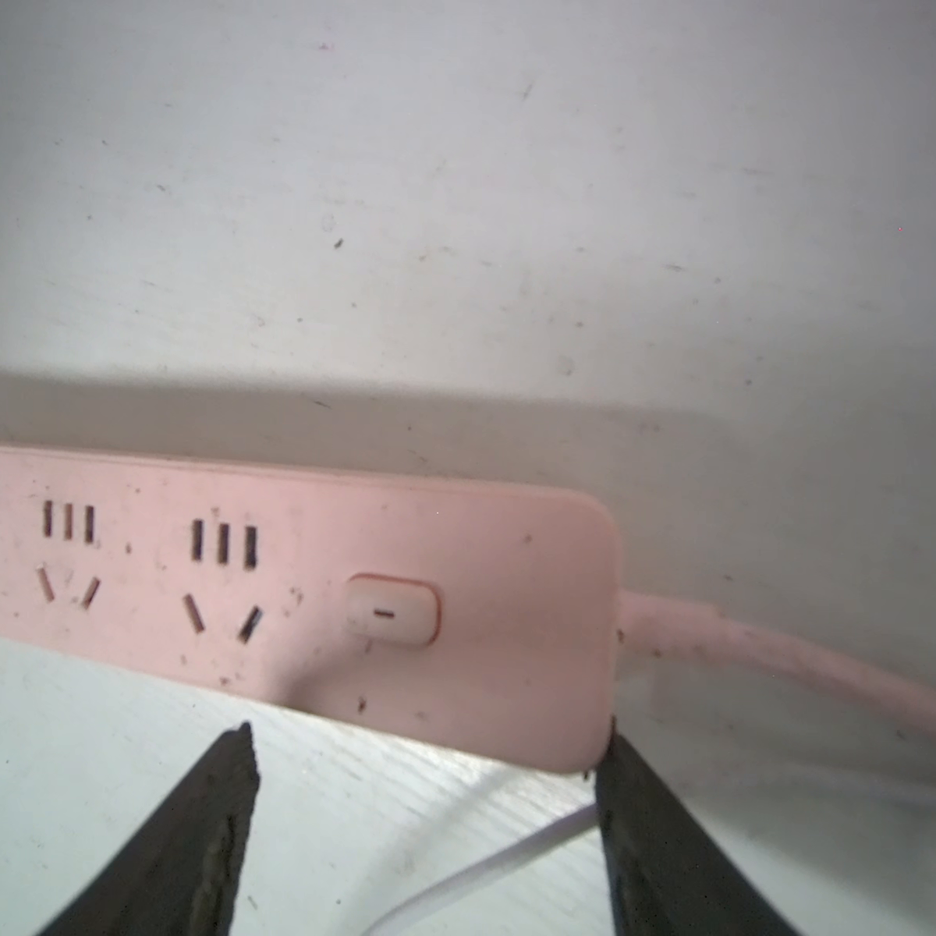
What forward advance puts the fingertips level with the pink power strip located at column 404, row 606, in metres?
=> 0.009 m
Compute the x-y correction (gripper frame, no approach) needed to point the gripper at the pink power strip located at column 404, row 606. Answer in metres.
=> left 0.002 m / up 0.026 m
